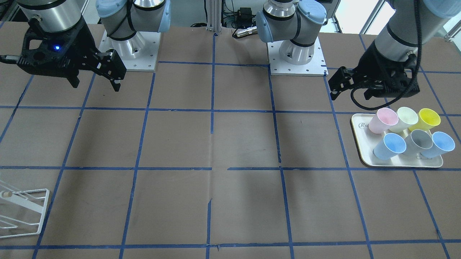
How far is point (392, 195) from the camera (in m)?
0.834
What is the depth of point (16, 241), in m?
0.713
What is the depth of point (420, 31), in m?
0.408
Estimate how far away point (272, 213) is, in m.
0.791
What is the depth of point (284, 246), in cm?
74.2
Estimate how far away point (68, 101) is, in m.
0.957
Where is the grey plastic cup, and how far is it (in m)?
(417, 142), 0.884 m
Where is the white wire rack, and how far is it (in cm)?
(22, 212), 74.3 cm
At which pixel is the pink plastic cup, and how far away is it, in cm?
(384, 119), 93.1 cm
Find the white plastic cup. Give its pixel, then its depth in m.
(407, 117), 0.935 m
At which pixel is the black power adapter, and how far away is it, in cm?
(244, 16), 222.4 cm
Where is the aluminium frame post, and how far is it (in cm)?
(213, 7), 108.9 cm
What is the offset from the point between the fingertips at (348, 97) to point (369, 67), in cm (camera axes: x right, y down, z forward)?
-2.1, -4.2, -13.5
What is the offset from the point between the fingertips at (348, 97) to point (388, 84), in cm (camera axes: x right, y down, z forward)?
-0.9, 0.0, -17.7
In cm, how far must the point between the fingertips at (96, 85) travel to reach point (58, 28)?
18.0
